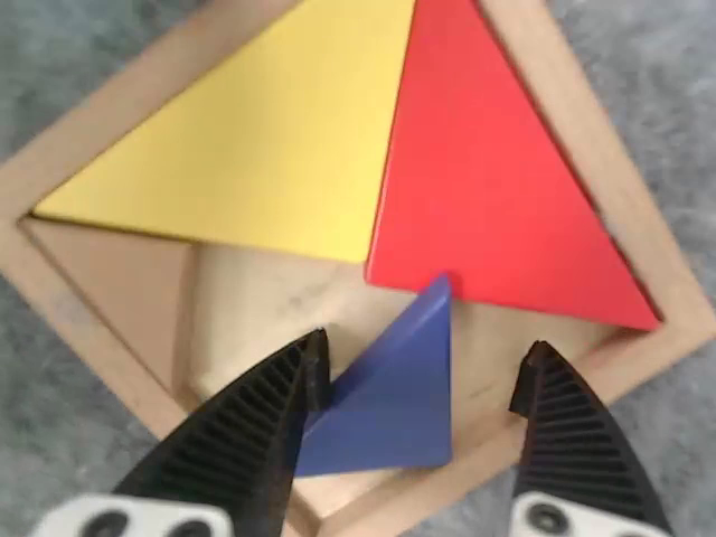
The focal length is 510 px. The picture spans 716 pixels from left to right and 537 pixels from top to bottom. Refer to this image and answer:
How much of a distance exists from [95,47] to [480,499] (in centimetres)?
14.7

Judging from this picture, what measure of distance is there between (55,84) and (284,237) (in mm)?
60

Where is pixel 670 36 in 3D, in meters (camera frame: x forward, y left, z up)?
(0.116, -0.072, 0.052)

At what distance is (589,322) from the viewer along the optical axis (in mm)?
129

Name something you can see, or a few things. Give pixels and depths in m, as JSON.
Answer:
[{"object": "dark blue triangle", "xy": [392, 408], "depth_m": 0.121}, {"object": "red triangle", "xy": [492, 190], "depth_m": 0.112}, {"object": "yellow triangle", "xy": [263, 168], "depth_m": 0.108}, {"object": "tray", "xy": [621, 185], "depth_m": 0.117}]

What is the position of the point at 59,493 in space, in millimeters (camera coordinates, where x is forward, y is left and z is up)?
(133, 77, -60)

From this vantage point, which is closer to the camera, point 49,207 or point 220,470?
point 220,470

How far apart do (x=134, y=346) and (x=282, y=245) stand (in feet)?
0.135

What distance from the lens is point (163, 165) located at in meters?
0.107

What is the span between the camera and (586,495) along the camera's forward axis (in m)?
0.079

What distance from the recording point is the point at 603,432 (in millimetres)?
91

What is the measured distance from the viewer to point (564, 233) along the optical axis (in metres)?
0.115

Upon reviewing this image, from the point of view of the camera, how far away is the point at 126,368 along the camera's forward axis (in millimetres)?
117

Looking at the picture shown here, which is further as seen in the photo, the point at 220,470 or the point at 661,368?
the point at 661,368

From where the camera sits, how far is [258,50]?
0.339 ft

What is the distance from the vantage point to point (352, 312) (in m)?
0.125

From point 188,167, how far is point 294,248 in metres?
0.028

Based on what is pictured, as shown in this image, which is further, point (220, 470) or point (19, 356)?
point (19, 356)
